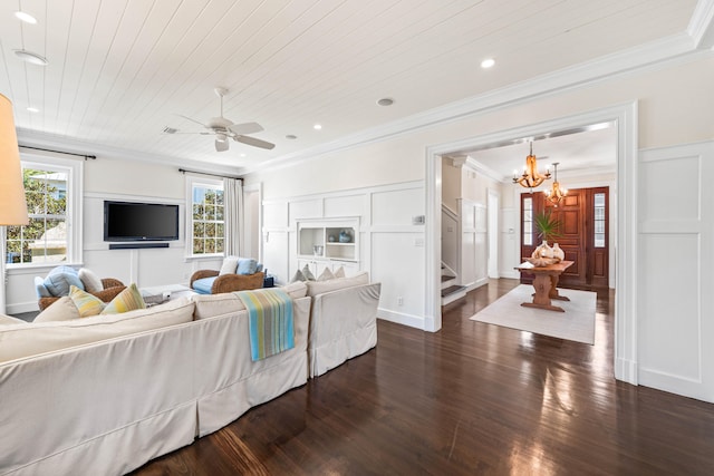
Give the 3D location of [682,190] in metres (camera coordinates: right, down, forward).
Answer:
(2.74, -0.40, 2.52)

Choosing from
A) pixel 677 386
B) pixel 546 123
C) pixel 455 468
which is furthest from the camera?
pixel 546 123

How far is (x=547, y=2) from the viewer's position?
209cm

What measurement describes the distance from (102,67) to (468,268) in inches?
258

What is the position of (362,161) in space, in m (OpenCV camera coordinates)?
(0.08, -1.27, 4.95)

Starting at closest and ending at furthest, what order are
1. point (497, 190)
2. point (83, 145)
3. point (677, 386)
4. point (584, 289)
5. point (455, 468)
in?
point (455, 468) → point (677, 386) → point (83, 145) → point (584, 289) → point (497, 190)

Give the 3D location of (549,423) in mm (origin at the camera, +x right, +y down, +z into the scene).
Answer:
(1395, 1343, 2172)

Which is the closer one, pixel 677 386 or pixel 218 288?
pixel 677 386

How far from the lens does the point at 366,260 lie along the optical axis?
492 centimetres

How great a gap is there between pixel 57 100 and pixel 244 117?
218cm

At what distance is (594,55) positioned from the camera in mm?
2703

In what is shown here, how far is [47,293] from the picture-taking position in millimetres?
3176

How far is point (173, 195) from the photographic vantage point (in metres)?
6.48

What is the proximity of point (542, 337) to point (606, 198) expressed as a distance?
5348mm

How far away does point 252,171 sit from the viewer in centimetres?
722

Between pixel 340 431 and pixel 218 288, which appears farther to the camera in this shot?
pixel 218 288

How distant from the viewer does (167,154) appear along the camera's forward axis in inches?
240

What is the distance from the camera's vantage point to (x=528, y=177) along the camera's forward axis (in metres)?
4.75

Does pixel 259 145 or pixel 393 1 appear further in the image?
pixel 259 145

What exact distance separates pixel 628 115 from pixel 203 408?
4.24m

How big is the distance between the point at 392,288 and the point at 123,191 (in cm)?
554

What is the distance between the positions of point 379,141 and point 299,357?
3384 mm

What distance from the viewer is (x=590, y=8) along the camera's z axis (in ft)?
7.04
